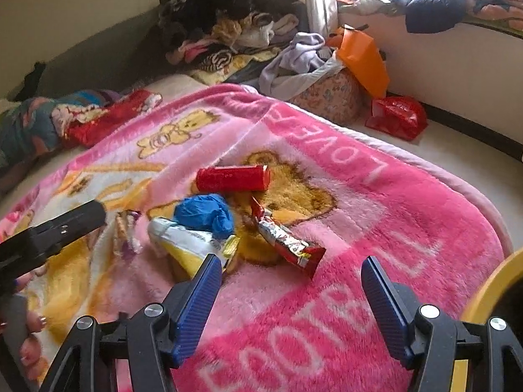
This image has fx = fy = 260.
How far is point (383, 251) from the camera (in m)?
0.217
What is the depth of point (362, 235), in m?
0.238
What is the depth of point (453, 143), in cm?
115.1
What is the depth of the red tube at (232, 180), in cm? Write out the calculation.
True size ~ 3.2 cm
Edges: (232, 165), (233, 192)
Size in the image = sqrt((233 - 232)**2 + (192 - 165)**2) = 27 px
Depth = focal length * true size / size in the image = 260 * 3.2 / 27 = 30.8 cm
